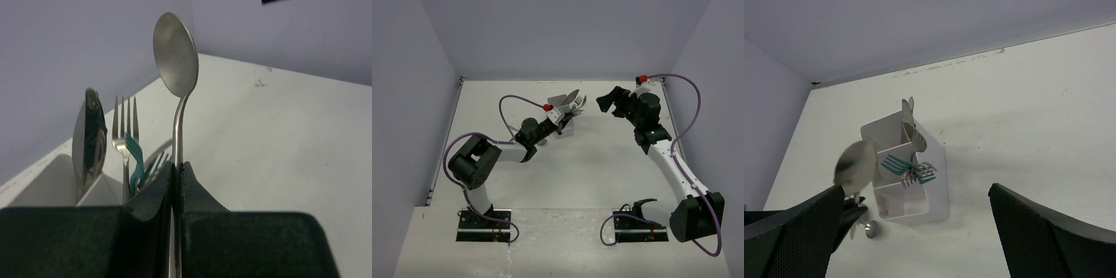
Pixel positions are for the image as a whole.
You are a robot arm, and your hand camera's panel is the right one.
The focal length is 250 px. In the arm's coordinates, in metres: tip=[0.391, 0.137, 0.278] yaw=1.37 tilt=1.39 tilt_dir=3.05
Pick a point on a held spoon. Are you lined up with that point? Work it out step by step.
Held spoon: pixel (856, 167)
Where the gripper would land if lowered vertically: (1017, 241)
Error right in the picture: about -0.074 m
Error up in the picture: about 0.037 m
Picture right, in the arm's axes = (cos(yaw), sin(yaw)) = (cos(1.37), sin(1.37)) = (0.199, 0.980)
Picture up, in the arm's axes = (-sin(yaw), cos(yaw)) = (-0.980, 0.199)
Move = error right * picture right + error up * picture up = -0.074 * (0.199, 0.980) + 0.037 * (-0.980, 0.199) = (-0.051, -0.065) m
Goal = tip + move = (0.391, 0.137) + (-0.051, -0.065) = (0.340, 0.072) m
Length of the move = sqrt((-0.051)^2 + (-0.065)^2) = 0.083 m
Lined up (within 0.02 m)? 0.083 >= 0.02, so no
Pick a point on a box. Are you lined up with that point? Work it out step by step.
Box: pixel (933, 188)
Where the gripper would land if lowered vertically: (1017, 241)
Error right in the picture: about -0.101 m
Error up in the picture: about 0.080 m
Picture right, in the arm's axes = (cos(yaw), sin(yaw)) = (cos(1.37), sin(1.37)) = (0.199, 0.980)
Picture up, in the arm's axes = (-sin(yaw), cos(yaw)) = (-0.980, 0.199)
Move = error right * picture right + error up * picture up = -0.101 * (0.199, 0.980) + 0.080 * (-0.980, 0.199) = (-0.098, -0.083) m
Goal = tip + move = (0.391, 0.137) + (-0.098, -0.083) = (0.293, 0.054) m
Length of the move = sqrt((-0.098)^2 + (-0.083)^2) = 0.128 m
Lined up (within 0.02 m)? 0.128 >= 0.02, so no
